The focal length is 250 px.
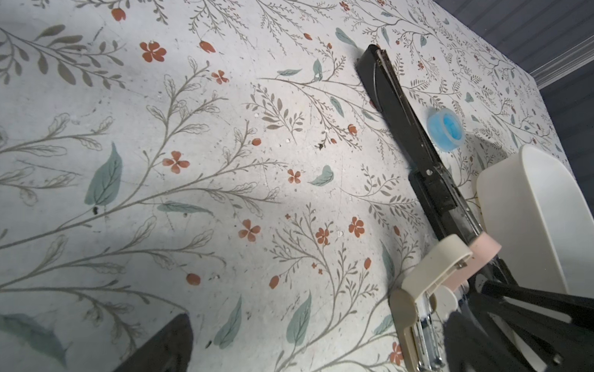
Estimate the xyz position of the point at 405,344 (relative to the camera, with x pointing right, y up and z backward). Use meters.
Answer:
(0.086, -0.116, -0.196)

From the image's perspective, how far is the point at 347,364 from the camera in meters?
0.178

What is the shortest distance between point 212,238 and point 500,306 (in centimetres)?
22.7

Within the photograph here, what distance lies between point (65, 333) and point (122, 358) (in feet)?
0.087

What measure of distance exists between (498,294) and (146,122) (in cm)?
30.7

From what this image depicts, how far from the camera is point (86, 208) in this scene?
14.5 centimetres

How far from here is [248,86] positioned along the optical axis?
0.704 ft

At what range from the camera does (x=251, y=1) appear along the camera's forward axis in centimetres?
24.7

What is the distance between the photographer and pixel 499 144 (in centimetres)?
40.4

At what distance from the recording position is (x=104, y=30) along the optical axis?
178 mm

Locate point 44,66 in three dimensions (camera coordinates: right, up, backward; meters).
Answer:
(-0.143, 0.064, -0.157)

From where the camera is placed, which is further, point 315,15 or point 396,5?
point 396,5

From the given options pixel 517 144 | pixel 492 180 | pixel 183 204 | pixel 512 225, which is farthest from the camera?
pixel 517 144

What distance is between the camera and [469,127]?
0.372 metres

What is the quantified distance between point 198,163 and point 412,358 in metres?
0.208

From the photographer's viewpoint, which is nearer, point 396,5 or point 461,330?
point 461,330

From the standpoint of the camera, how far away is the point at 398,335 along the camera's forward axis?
202mm

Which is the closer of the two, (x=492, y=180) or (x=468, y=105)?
(x=492, y=180)

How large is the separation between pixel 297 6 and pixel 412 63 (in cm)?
18.6

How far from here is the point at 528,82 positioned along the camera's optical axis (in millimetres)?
593

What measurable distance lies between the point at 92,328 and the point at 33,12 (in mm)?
173

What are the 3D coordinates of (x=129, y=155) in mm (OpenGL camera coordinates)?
(-99, 18, -161)

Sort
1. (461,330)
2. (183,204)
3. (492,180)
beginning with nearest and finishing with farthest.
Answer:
(461,330)
(183,204)
(492,180)
